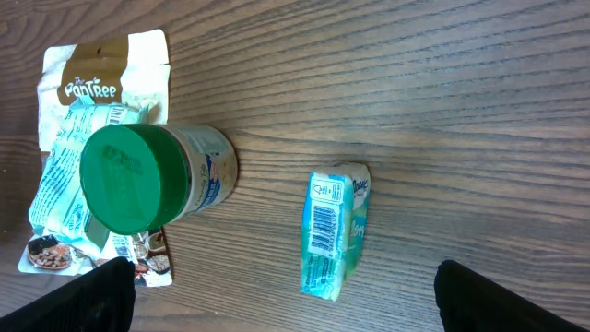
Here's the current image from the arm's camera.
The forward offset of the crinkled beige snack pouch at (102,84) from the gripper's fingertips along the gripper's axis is 19.6 cm.
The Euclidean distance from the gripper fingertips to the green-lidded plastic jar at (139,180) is 11.6 cm.
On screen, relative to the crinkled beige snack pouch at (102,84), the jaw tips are lower.
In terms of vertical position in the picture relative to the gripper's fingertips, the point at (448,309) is further down.
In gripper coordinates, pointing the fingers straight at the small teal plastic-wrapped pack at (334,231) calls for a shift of 2.3 cm right and 3.1 cm down.
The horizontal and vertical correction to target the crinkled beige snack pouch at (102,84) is 17.0 cm left and 2.7 cm up.
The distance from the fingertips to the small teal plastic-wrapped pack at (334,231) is 7.4 cm.
